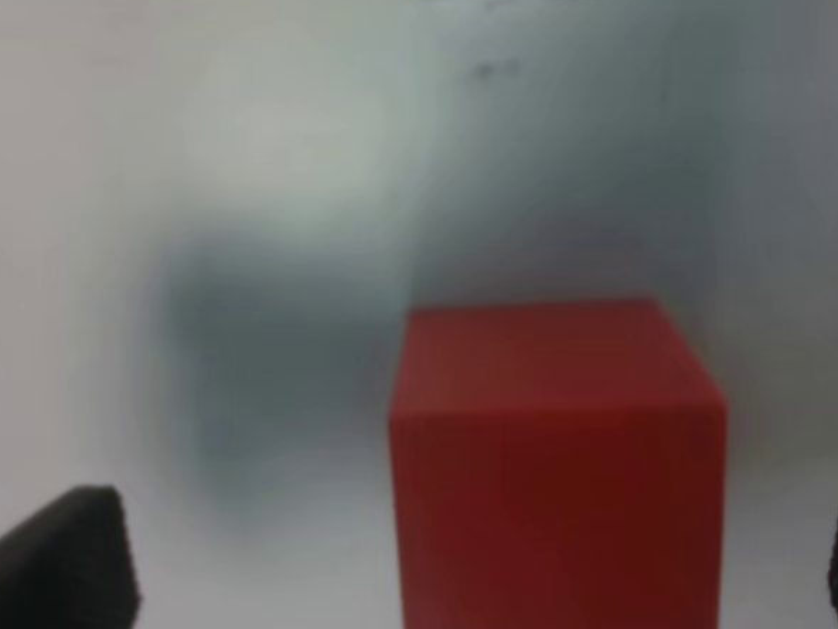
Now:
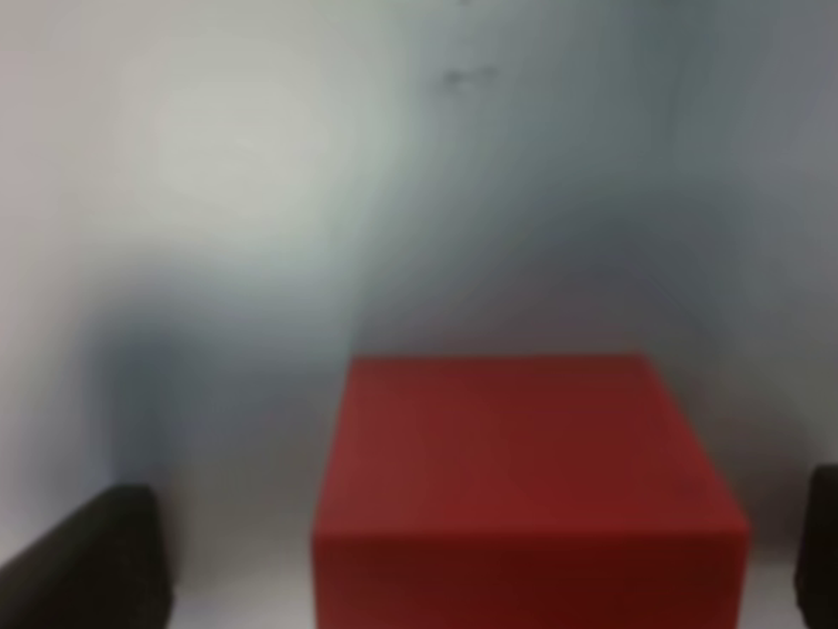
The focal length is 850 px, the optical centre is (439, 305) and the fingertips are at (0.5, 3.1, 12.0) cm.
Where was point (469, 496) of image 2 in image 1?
[508, 390]
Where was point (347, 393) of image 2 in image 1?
[406, 331]
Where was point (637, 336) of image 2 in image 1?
[649, 284]
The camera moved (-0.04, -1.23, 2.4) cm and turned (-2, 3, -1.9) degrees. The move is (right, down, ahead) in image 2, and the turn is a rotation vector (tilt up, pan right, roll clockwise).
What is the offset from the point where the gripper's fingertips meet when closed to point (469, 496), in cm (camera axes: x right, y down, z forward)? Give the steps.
Match in image 1: (508, 390)
Lens distortion: small
Corrected for the turn = (508, 390) rotated by (2, -3, 1.9) degrees = (461, 361)
Disparity in y = 361 - 496 = -135 px
Pixels from centre = 361 - 305 = 56 px
Depth = (focal length * move down - pixels from centre * move ahead) / disparity = (850 * (-1.23) - 56 * 2.4) / (-135) = (-1045.5 - 134.4) / (-135) = -1179.9 / (-135) = 8.7 cm
Right of the camera = (x - centre x) * depth / focal length = (469 - 439) * 8.7 / 850 = 0.3 cm
Down from the camera = (y - centre y) * depth / focal length = (496 - 305) * 8.7 / 850 = 2.0 cm
From the fingertips = (right, down, depth) - fingertips = (0.3, 2.0, 8.7) - (0.5, 3.1, 12.0) = (-0.2, -1.1, -3.3) cm
Would closing now pinch that exact spot? no
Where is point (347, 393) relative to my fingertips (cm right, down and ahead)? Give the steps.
Match in image 1: (406, 331)
Lens distortion: small
Corrected for the turn = (406, 331) rotated by (2, -3, 1.9) degrees = (361, 300)
Disparity in y = 300 - 393 = -93 px
Pixels from centre = 300 - 305 = -5 px
Depth = (focal length * move down - pixels from centre * move ahead) / disparity = (850 * (-1.23) - (-5) * 2.4) / (-93) = (-1045.5 - (-12)) / (-93) = -1033.5 / (-93) = 11.1 cm
Right of the camera = (x - centre x) * depth / focal length = (347 - 439) * 11.1 / 850 = -1.2 cm
Down from the camera = (y - centre y) * depth / focal length = (393 - 305) * 11.1 / 850 = 1.1 cm
From the fingertips = (right, down, depth) - fingertips = (-1.2, 1.1, 11.1) - (0.5, 3.1, 12.0) = (-1.7, -2.0, -0.9) cm
Would closing now pinch that exact spot? no
